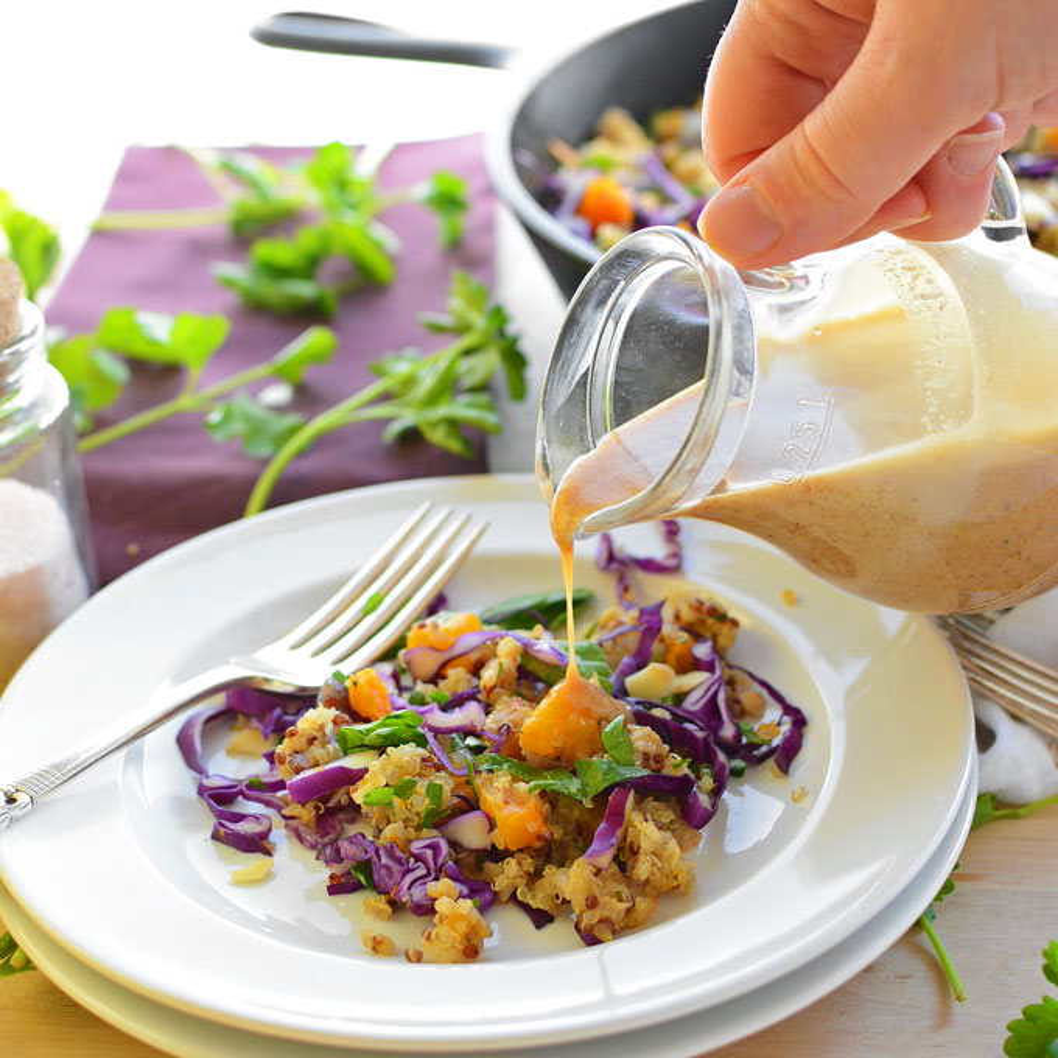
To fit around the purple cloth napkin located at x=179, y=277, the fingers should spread 17.9 cm.
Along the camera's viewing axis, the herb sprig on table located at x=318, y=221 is 109.7 cm out.
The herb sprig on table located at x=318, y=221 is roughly 7.3 cm across.
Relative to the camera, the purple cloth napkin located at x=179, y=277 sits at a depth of 104.4 cm.
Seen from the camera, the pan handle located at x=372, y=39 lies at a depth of 100.1 cm.
